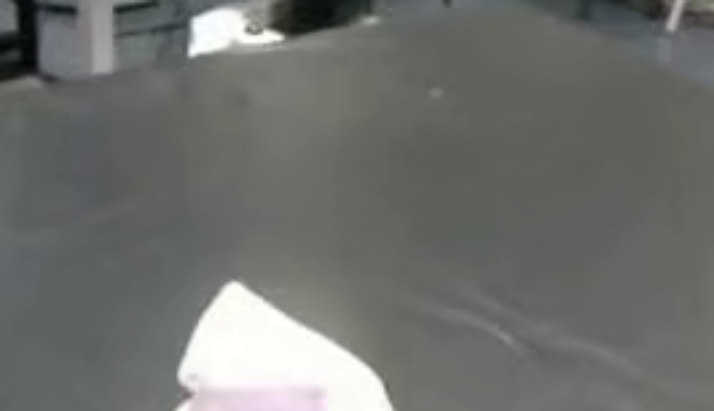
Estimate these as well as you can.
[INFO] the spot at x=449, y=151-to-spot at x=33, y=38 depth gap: 179.2 centimetres
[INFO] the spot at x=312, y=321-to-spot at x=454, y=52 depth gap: 31.9 centimetres
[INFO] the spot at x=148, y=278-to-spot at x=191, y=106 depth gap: 16.1 centimetres
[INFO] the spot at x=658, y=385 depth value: 40.1 centimetres
